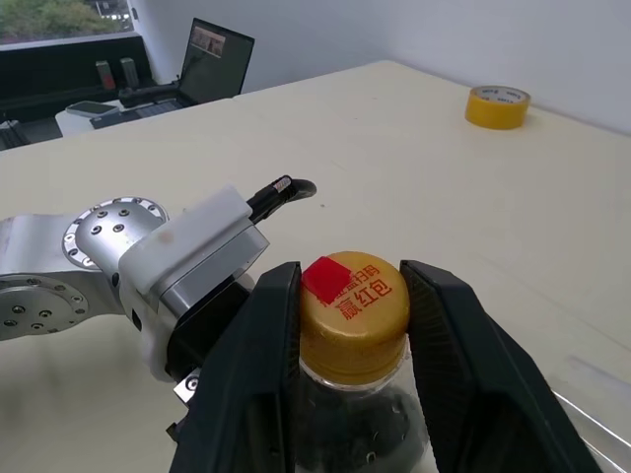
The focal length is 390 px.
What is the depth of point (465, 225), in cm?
39.6
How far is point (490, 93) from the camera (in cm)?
59.6
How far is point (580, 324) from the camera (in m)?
0.300
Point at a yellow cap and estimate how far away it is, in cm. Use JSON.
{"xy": [351, 335], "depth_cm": 8.3}
